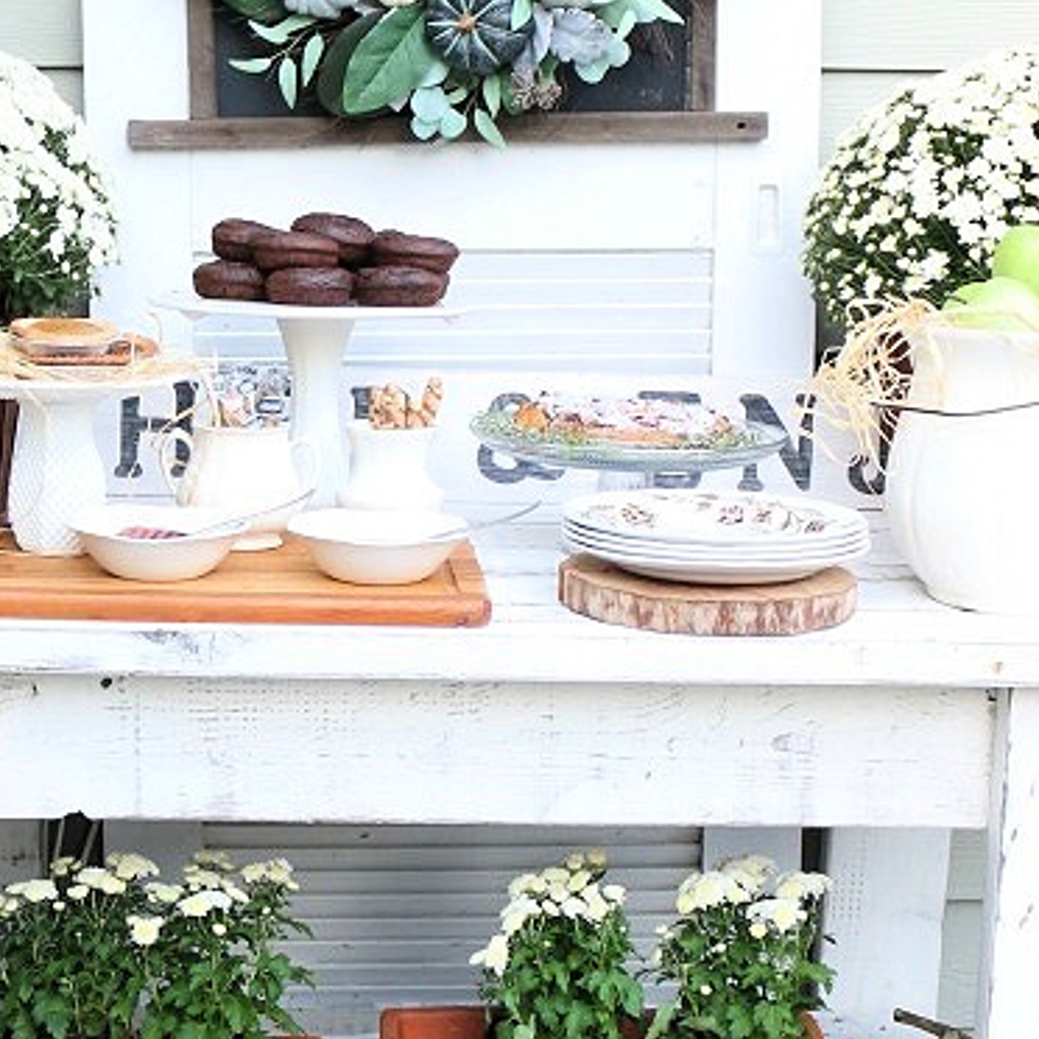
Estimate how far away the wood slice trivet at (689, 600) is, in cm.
251.6
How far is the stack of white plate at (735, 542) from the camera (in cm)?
257.0
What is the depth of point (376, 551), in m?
2.590
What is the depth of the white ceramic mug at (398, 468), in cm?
270.1
